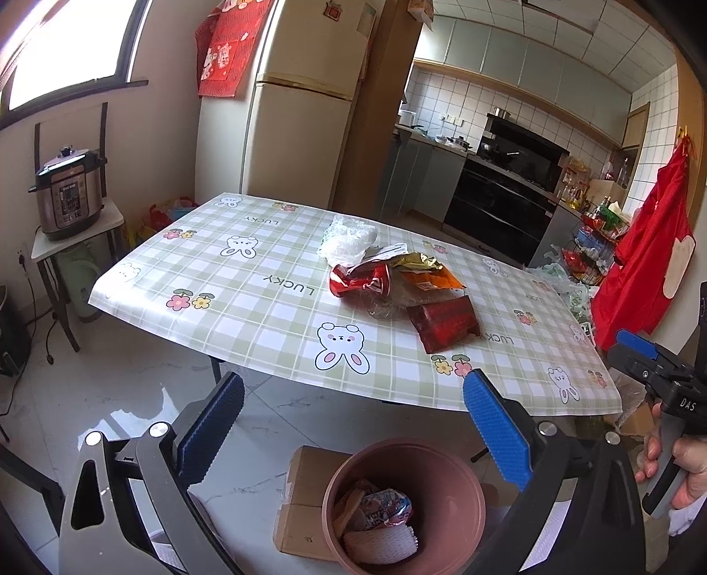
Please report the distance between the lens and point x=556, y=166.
1.853 meters

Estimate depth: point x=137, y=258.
0.423 meters

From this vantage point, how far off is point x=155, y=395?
0.656 meters

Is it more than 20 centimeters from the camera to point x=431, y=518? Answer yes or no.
yes

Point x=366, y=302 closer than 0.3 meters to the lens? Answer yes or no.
no

